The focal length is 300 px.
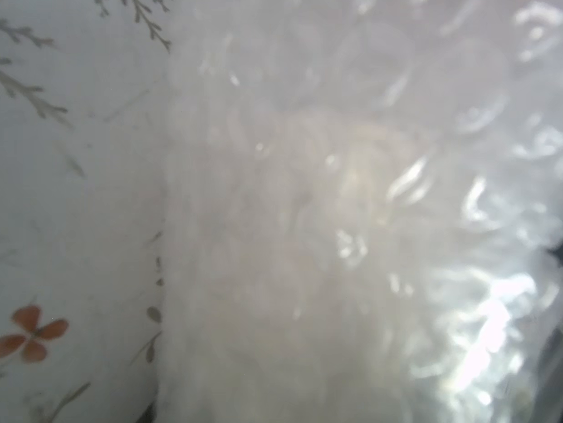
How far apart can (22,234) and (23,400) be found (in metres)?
0.036

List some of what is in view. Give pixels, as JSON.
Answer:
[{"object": "bubble wrap", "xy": [364, 172]}]

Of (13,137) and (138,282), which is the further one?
(138,282)

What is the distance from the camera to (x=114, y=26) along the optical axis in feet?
0.268

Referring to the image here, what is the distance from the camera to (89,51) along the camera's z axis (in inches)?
3.08

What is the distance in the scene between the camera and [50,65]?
0.074 m

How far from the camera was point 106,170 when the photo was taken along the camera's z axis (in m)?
0.083

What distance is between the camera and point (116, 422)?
0.299 ft

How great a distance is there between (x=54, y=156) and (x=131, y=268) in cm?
3.3

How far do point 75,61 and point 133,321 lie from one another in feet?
0.214

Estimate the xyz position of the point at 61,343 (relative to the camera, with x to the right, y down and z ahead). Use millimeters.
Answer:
(-54, 30, 81)

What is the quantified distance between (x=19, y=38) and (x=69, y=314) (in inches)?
2.38

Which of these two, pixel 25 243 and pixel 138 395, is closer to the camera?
pixel 25 243

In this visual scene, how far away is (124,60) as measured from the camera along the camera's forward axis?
3.29 inches

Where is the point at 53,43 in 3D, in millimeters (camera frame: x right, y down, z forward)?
(-52, -36, 74)

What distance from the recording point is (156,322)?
97 millimetres

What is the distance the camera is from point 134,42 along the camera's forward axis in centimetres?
8.5
